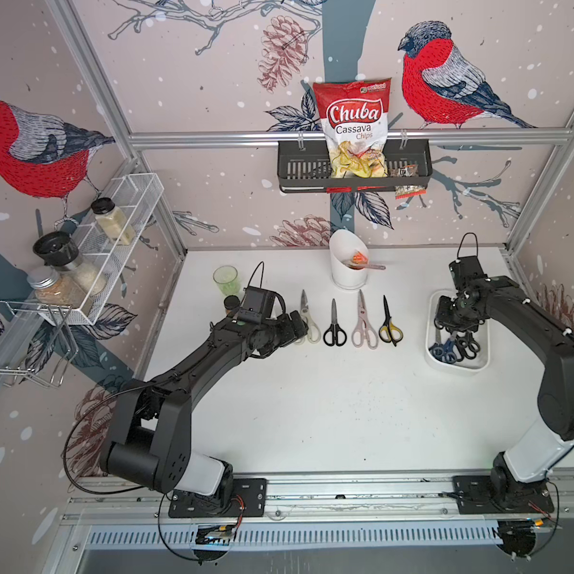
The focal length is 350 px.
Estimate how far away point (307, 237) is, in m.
1.252
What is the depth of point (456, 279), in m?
0.776
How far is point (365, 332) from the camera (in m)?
1.017
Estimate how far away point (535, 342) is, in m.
0.542
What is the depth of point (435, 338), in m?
0.991
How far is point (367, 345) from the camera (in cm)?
98.7
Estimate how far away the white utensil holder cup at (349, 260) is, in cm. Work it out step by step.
Opposite edges: (349, 230), (349, 291)
True size ~ 19.2 cm
Size in the image = 291 - 230 = 61 px
Depth = focal length * true size / size in the image = 350 * 19.2 / 61 = 110.2 cm
